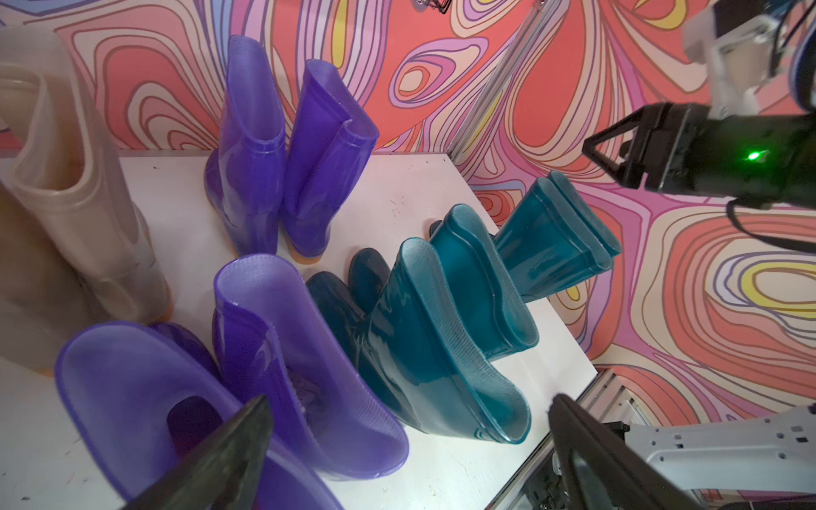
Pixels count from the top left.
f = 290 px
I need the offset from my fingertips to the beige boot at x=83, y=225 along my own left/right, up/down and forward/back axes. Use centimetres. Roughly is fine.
left 22 centimetres; up 2 centimetres; forward 12 centimetres
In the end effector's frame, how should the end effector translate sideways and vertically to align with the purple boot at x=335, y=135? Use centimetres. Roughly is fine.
left 9 centimetres; up 5 centimetres
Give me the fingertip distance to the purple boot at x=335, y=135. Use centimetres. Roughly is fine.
about 32 centimetres
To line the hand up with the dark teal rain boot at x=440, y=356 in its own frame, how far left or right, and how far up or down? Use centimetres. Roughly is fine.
right 2 centimetres; down 8 centimetres
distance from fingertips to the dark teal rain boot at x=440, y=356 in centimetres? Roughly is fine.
about 13 centimetres
